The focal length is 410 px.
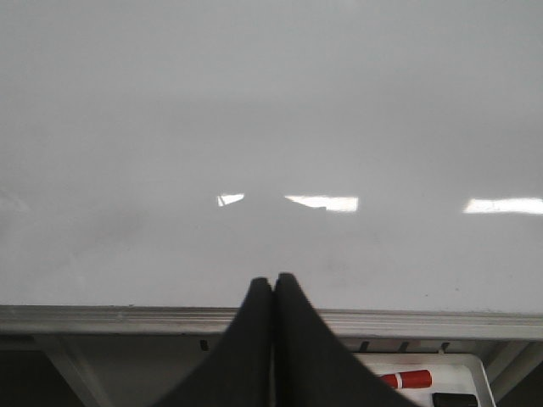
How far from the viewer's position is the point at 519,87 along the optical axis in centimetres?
28.3

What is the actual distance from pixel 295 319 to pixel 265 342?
10 millimetres

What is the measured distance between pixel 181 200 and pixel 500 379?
343 millimetres

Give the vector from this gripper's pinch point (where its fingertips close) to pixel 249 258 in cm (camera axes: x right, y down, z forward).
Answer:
(-1.9, 1.2, 17.1)

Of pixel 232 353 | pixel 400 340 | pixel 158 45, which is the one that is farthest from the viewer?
pixel 400 340

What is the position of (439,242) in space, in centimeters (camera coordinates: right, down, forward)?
(11.4, 3.3, 29.0)

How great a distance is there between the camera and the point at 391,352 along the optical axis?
41.5 cm

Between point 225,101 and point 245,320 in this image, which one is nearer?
point 245,320

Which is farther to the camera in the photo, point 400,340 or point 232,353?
point 400,340

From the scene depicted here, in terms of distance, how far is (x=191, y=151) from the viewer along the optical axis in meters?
0.282

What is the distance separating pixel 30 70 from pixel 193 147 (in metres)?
0.116

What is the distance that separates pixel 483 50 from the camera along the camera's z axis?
11.04 inches

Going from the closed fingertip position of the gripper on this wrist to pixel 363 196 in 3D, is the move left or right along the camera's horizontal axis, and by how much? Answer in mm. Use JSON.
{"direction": "right", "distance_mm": 61}

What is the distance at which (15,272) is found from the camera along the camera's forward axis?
28.7cm

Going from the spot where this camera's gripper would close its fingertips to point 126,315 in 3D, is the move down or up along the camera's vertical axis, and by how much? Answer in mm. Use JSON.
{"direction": "down", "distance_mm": 52}

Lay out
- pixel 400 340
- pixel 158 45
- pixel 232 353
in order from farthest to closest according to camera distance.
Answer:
pixel 400 340, pixel 158 45, pixel 232 353

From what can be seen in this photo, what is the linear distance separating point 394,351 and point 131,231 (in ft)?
0.929

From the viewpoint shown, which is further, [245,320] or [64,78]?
[64,78]

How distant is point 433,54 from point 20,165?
0.287m

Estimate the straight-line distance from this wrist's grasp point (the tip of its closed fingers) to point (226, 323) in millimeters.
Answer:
184

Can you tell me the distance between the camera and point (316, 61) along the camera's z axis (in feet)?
0.915

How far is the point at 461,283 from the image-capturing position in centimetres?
29.3

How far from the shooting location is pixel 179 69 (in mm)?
277

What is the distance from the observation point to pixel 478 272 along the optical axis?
29.2 centimetres

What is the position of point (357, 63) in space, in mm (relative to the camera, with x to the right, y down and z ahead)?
(55, -88, 280)

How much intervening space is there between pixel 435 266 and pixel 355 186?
0.080 meters

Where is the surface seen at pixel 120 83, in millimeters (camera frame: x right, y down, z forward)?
(-103, -74, 277)
